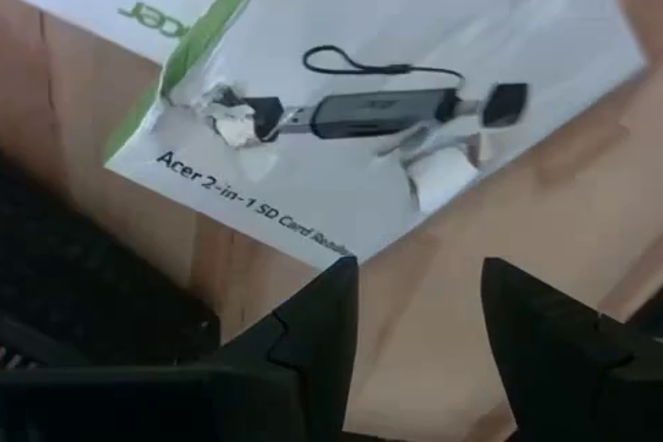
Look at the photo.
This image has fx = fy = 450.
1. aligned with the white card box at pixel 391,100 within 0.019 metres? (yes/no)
No
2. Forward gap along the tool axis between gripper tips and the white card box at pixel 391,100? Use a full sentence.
For the fingertips to be even with the white card box at pixel 391,100, the arm must advance 0.039 metres.
